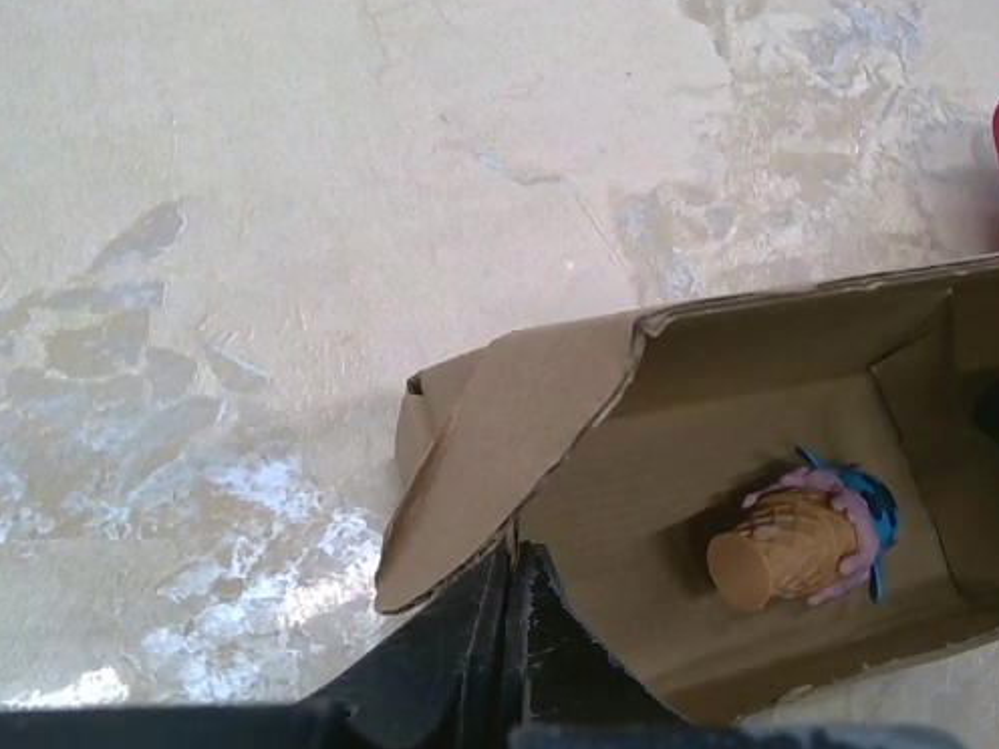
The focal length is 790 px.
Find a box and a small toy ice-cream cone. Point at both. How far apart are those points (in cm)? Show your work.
Box: at (657, 435), depth ≈ 25.7 cm
Small toy ice-cream cone: at (792, 542), depth ≈ 22.0 cm
Difference across the image ≈ 4.5 cm
Depth difference = 25.7 - 22.0 = 3.7 cm
Distance = sqrt(difference across the image^2 + depth difference^2) = sqrt(4.5^2 + 3.7^2) = 5.8 cm
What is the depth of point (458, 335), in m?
0.258
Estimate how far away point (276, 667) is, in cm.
21.4
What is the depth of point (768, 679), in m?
0.237
